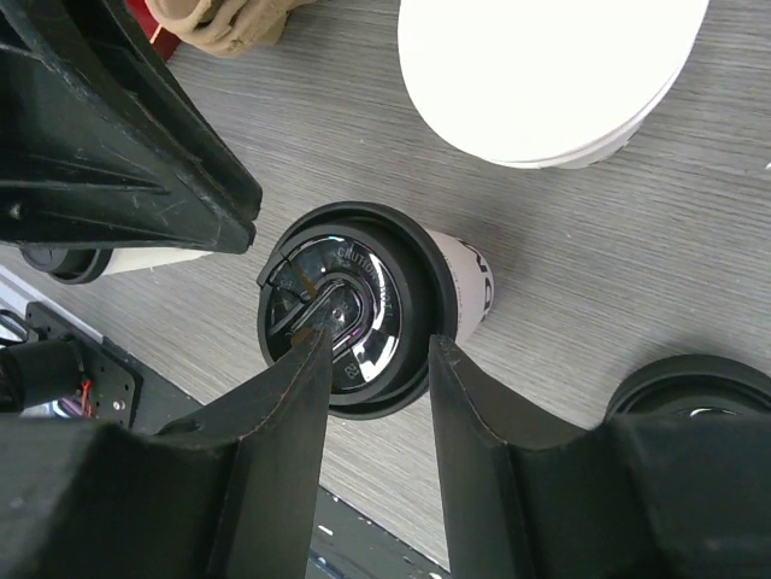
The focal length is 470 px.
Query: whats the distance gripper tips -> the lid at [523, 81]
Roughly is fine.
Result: 4 inches
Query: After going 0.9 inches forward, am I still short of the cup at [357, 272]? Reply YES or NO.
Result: YES
